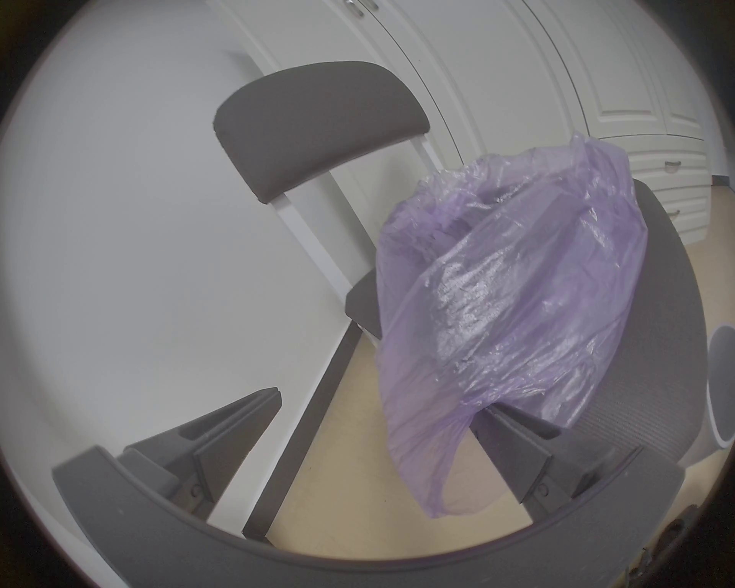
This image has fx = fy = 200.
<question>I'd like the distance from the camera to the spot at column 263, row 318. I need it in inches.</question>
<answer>22.6 inches.</answer>
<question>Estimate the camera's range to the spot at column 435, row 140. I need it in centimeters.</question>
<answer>44.8 centimeters.</answer>
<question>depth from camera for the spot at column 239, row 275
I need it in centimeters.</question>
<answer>53.0 centimeters.</answer>
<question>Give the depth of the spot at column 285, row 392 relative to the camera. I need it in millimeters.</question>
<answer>572 millimeters.</answer>
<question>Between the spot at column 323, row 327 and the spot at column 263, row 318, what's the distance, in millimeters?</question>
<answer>244 millimeters.</answer>
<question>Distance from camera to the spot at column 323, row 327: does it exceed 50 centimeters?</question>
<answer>Yep.</answer>
